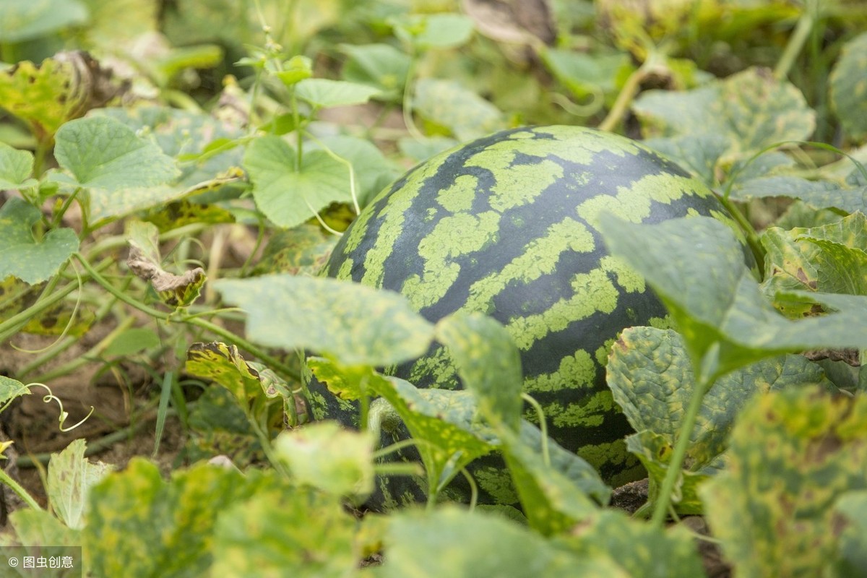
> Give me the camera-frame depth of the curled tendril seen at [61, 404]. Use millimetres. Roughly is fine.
798 mm
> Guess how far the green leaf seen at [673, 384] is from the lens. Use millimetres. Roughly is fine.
764 mm
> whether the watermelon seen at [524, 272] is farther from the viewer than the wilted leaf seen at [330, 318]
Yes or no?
Yes
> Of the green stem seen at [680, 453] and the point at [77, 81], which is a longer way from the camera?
The point at [77, 81]
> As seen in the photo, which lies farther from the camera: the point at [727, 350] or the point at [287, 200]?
The point at [287, 200]
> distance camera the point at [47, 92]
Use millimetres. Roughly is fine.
1014 mm
